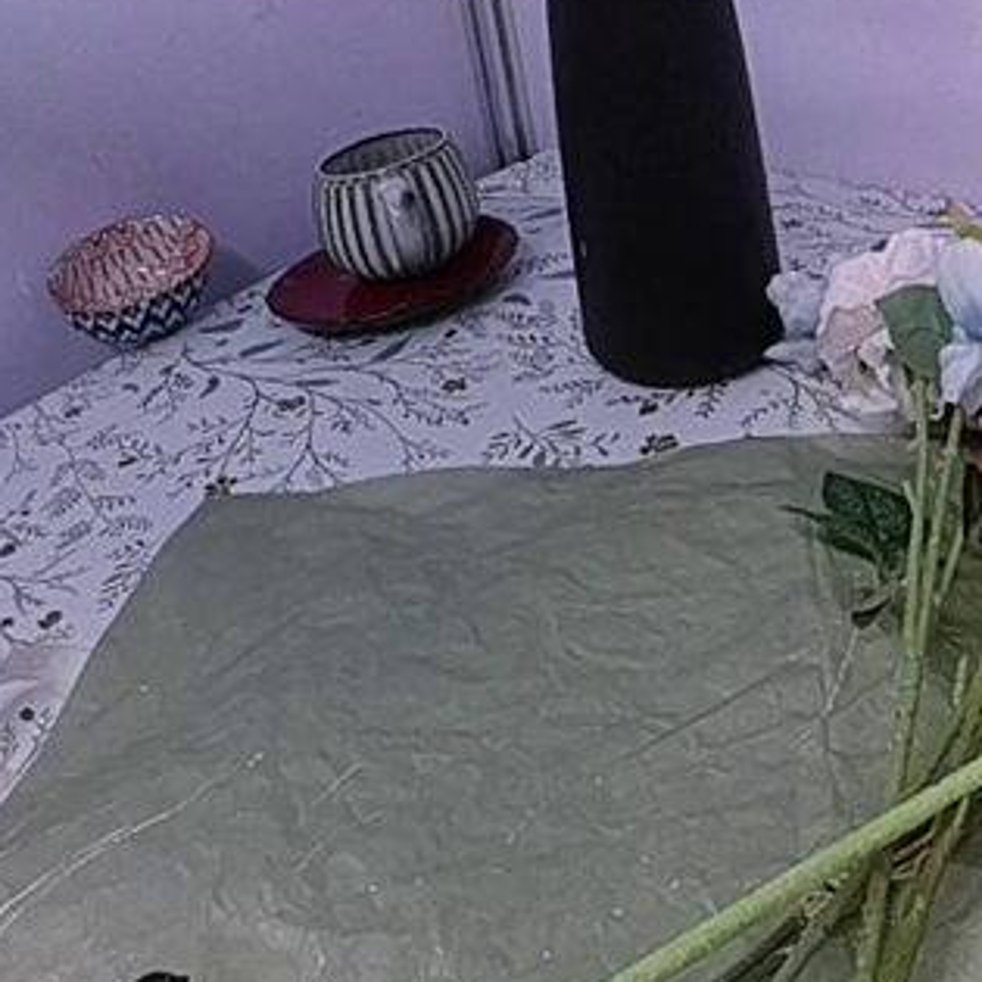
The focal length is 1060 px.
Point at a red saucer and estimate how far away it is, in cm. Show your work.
Pixel: (313, 297)
Opposite edges: (273, 309), (513, 256)
Span in pixels = √((513 - 273)² + (309 - 256)²) = 246 px
Actual span ≈ 14.8 cm
Distance from the camera = focal length × actual span / span in pixels = 1060 × 14.8 / 246 = 63.8 cm
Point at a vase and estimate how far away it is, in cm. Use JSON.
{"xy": [653, 95], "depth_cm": 41.1}
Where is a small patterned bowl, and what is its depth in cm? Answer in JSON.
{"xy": [126, 285], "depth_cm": 62.8}
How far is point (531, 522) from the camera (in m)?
0.411
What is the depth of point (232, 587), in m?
0.390
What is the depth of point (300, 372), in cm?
56.4
